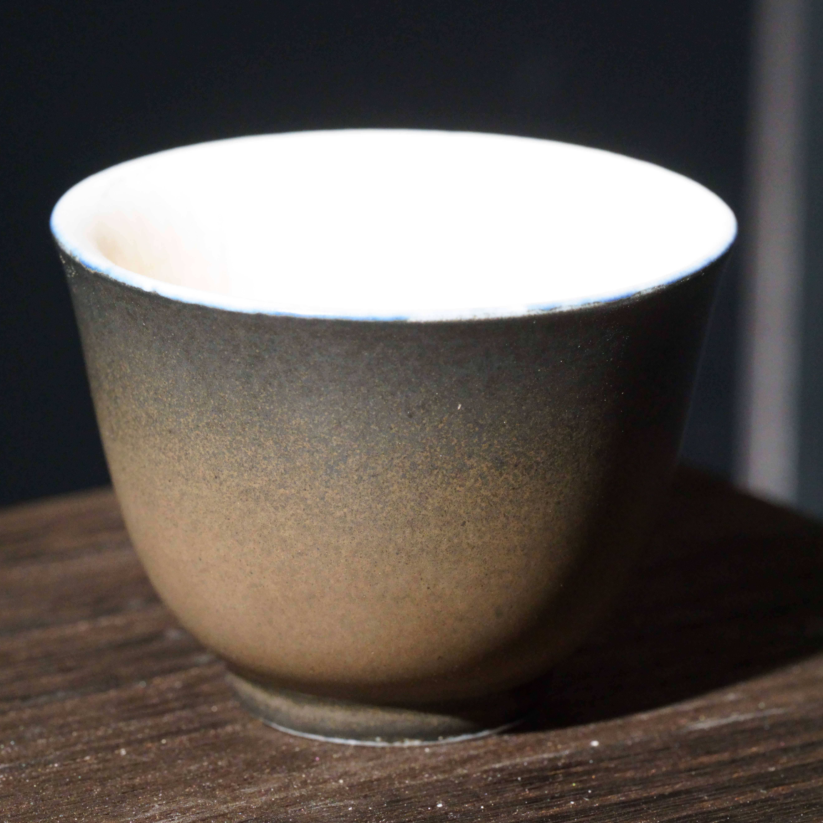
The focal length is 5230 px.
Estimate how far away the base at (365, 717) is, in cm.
55.2
